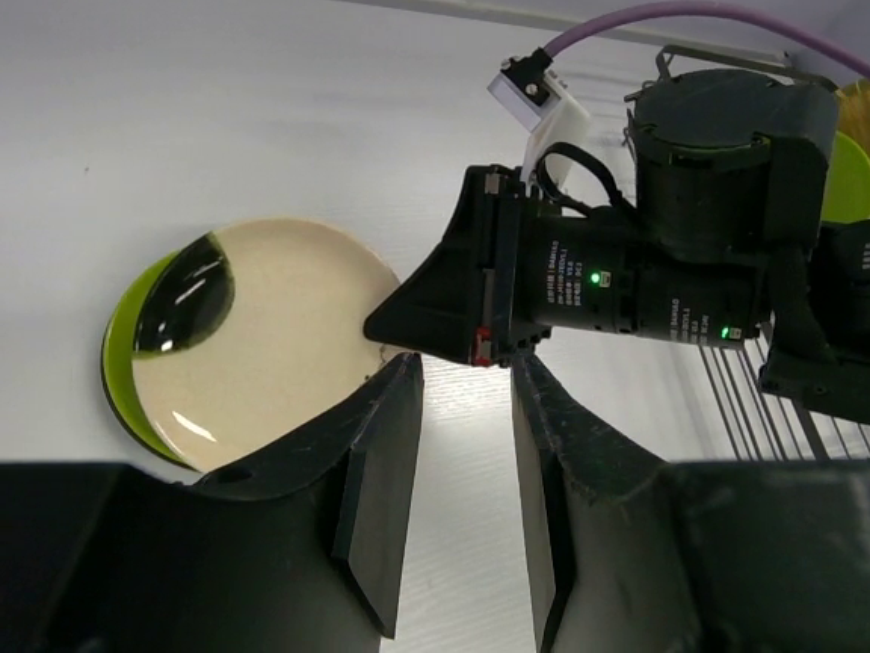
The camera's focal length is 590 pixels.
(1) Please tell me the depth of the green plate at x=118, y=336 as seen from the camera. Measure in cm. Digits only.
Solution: 33.7
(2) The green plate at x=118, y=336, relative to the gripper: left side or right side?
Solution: left
